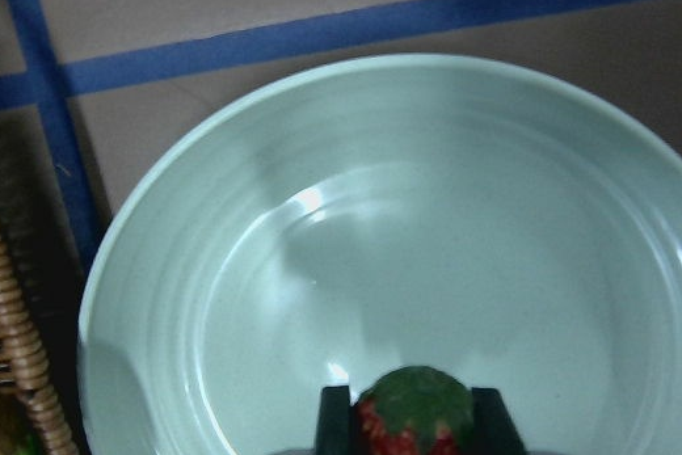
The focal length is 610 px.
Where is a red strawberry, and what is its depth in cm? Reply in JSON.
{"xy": [416, 412], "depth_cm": 13.3}
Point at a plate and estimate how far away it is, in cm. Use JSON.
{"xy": [457, 214], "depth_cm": 19.0}
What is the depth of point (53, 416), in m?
0.184
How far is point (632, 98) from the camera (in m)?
0.181
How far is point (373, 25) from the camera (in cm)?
18.0
